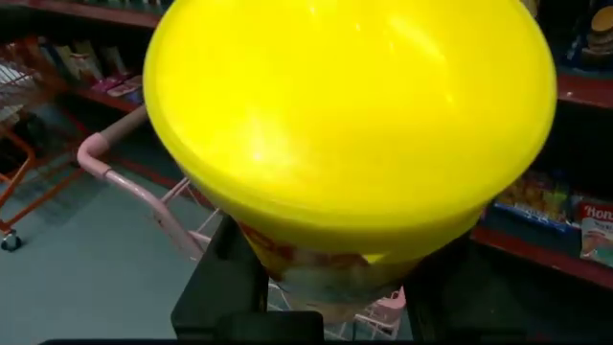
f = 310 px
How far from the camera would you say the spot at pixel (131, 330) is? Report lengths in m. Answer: 1.159 meters
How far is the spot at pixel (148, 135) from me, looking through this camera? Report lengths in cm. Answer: 178.1 centimeters
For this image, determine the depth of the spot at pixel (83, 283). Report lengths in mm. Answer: 1307 millimeters
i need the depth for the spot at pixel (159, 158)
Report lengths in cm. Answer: 166.7 centimeters
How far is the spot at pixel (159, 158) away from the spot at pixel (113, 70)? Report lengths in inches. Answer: 18.7 inches
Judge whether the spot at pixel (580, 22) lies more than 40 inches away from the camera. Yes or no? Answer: no
